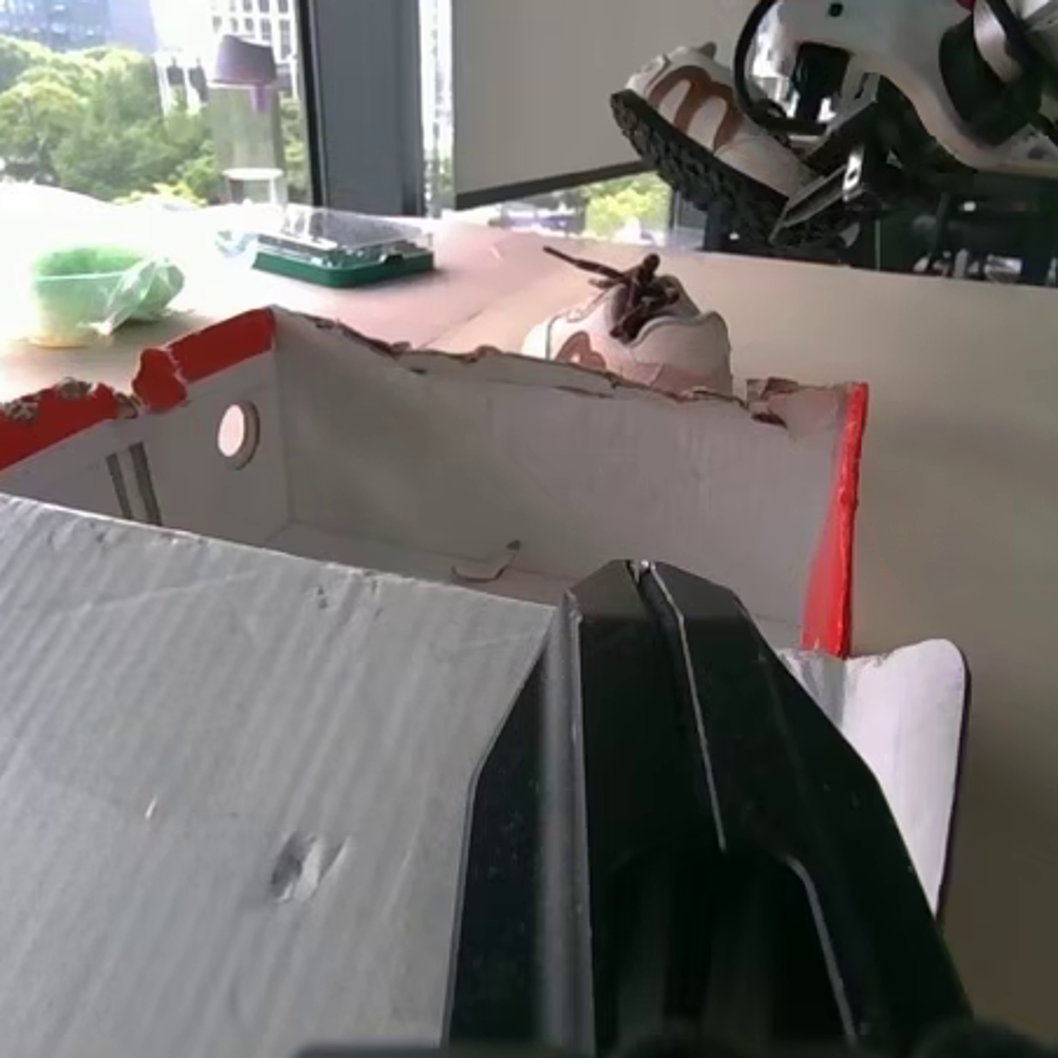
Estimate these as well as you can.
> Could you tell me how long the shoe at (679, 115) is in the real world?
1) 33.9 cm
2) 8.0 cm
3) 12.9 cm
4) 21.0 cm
2
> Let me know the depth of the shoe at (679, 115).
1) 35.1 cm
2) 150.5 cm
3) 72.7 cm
1
